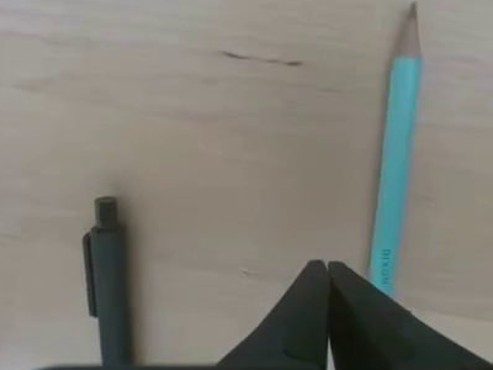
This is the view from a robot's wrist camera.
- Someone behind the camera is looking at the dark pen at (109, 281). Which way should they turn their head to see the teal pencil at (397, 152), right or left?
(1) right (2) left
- 1
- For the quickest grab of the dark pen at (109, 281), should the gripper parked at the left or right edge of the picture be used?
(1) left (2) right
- 1
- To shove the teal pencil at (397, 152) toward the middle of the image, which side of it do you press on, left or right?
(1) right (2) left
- 1
